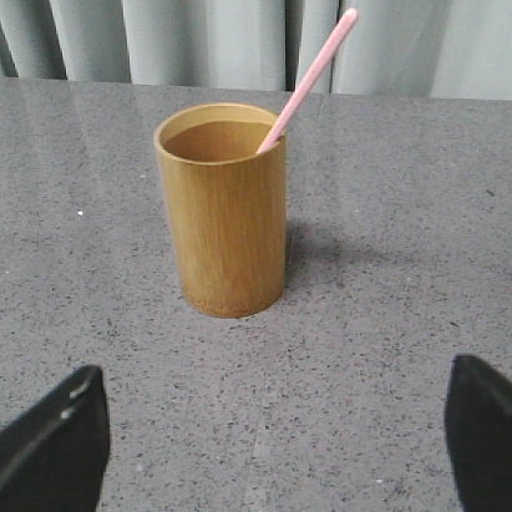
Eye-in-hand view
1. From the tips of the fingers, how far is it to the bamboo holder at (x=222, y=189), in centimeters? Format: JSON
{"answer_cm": 25.4}
